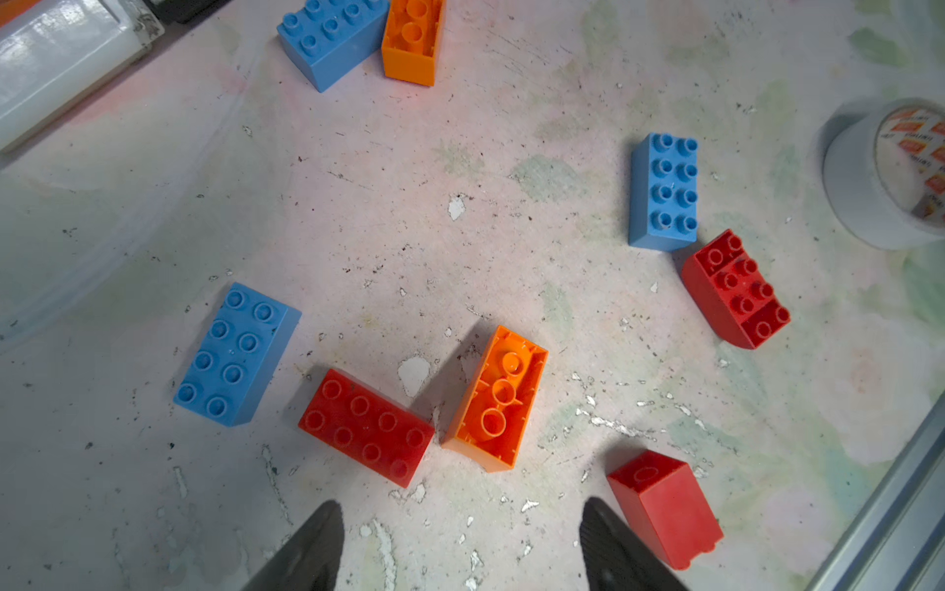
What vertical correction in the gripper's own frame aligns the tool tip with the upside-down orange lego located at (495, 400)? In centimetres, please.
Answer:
Down 2.3cm.
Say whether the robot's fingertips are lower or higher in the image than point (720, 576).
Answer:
Higher.
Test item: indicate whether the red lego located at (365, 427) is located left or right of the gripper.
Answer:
Left.
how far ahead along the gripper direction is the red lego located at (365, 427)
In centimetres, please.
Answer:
6.5cm.
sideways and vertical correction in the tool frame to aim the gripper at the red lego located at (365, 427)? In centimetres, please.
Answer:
Left 4.9cm and down 3.5cm.
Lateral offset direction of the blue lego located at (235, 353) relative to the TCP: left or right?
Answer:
Left.
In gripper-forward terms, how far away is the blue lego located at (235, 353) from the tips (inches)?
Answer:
3.2in.
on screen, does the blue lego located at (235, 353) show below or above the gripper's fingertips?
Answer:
Above.
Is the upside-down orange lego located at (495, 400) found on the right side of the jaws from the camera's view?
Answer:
Yes.
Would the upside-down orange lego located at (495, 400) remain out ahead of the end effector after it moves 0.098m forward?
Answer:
No.
